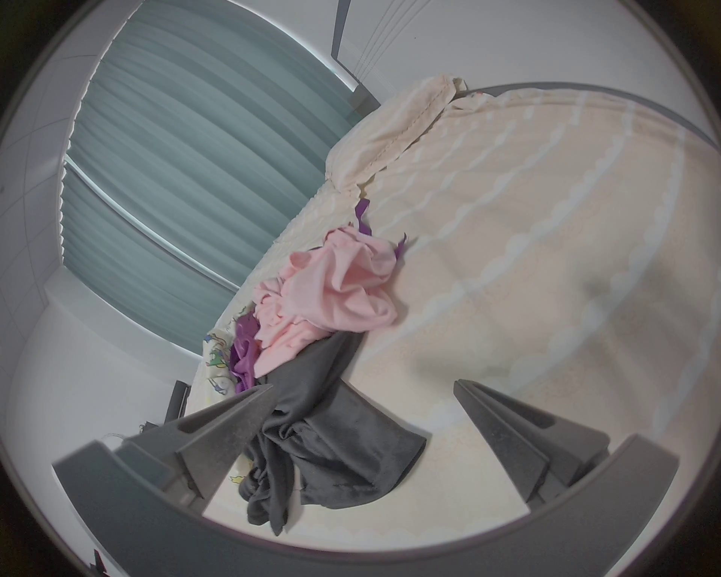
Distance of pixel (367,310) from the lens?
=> Maybe 16.5 centimetres.
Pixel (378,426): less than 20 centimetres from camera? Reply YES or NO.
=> YES
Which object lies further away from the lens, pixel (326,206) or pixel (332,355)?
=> The more distant is pixel (326,206).
